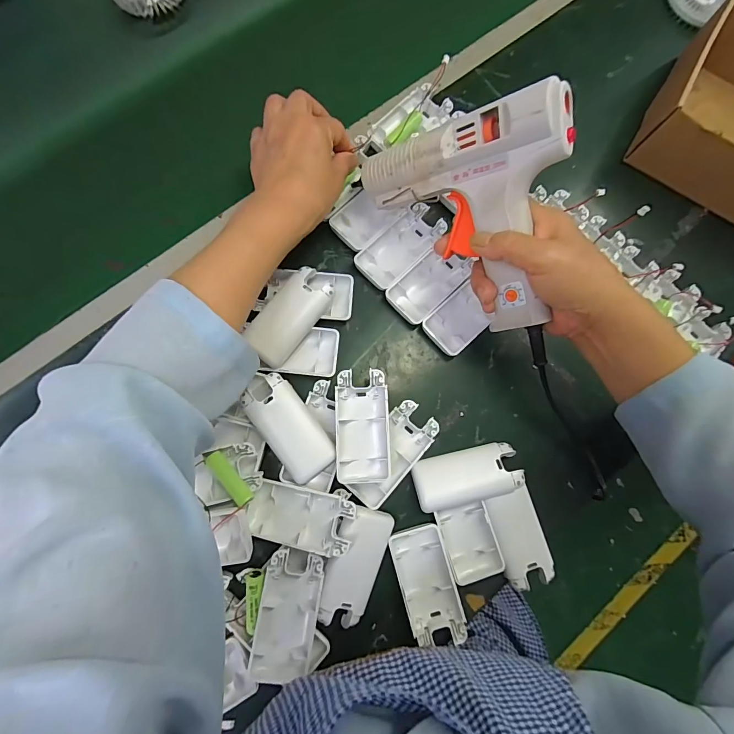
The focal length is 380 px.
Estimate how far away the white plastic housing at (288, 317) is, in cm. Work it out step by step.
Endpoints: (328, 284), (262, 362)
Actual size ≈ 9.4 cm
Apparent size = √((328 − 262)² + (362 − 284)²) = 102 px
Depth = focal length × actual size ÷ apparent size = 380 × 9.4 ÷ 102 = 35.0 cm
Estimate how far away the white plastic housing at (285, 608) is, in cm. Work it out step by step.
Endpoints: (297, 549), (275, 684)
Actual size ≈ 10.9 cm
Apparent size = √((297 − 275)² + (684 − 549)²) = 137 px
Depth = focal length × actual size ÷ apparent size = 380 × 10.9 ÷ 137 = 30.2 cm
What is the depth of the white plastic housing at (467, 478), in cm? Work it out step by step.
Endpoints: (417, 498), (522, 471)
Actual size ≈ 9.6 cm
Apparent size = √((522 − 417)² + (498 − 471)²) = 108 px
Depth = focal length × actual size ÷ apparent size = 380 × 9.6 ÷ 108 = 33.8 cm
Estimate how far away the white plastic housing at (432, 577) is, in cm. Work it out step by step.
Endpoints: (420, 525), (454, 644)
Actual size ≈ 10.5 cm
Apparent size = √((454 − 420)² + (644 − 525)²) = 124 px
Depth = focal length × actual size ÷ apparent size = 380 × 10.5 ÷ 124 = 32.2 cm
